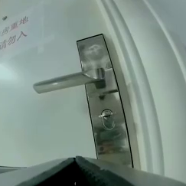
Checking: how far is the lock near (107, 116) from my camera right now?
Roughly 8 in from the viewpoint.
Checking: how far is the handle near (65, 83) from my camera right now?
Roughly 7 in from the viewpoint.
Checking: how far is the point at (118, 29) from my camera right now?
Roughly 9 in from the viewpoint.
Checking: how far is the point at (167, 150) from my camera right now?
Roughly 6 in from the viewpoint.
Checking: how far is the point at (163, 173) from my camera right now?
Roughly 6 in from the viewpoint.
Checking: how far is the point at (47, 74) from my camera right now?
Roughly 11 in from the viewpoint.
